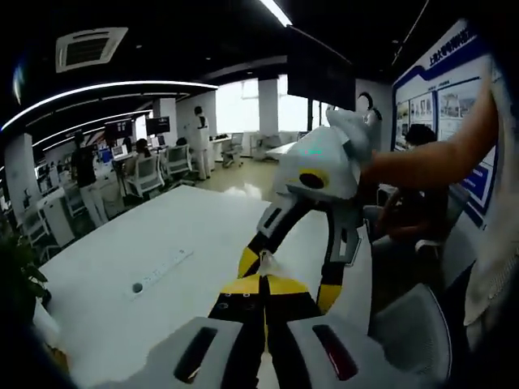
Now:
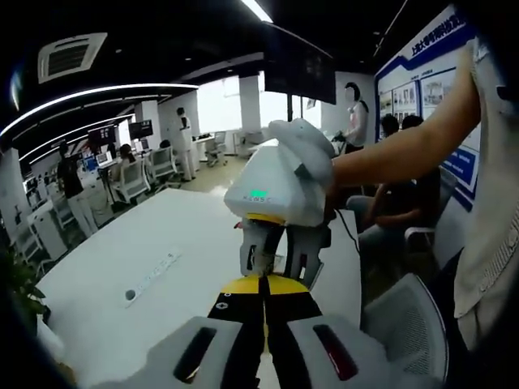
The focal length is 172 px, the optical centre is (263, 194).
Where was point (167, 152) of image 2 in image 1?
[183, 150]
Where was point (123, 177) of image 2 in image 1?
[138, 171]
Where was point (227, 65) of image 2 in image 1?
[247, 67]
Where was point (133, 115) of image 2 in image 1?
[151, 111]
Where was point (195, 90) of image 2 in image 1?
[214, 90]
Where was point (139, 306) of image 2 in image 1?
[145, 300]
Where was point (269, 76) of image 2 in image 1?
[292, 79]
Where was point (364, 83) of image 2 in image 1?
[381, 93]
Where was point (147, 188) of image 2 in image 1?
[161, 184]
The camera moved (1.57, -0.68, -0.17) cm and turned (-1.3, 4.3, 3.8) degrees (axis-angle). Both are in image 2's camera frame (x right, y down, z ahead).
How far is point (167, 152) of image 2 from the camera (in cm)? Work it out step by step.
Match in image 1: (183, 150)
Lens distortion: too large to triangulate
Estimated depth ≈ 272.9 cm
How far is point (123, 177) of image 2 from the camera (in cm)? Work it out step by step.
Match in image 1: (138, 171)
Lens distortion: too large to triangulate
Estimated depth ≈ 181.1 cm
